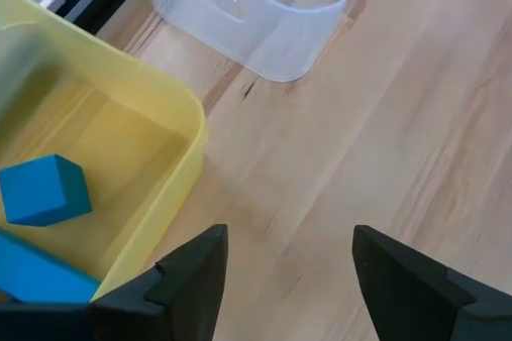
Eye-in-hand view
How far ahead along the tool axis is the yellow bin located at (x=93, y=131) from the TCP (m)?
0.105 m

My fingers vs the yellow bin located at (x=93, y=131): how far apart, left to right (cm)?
Left: 11.9 cm

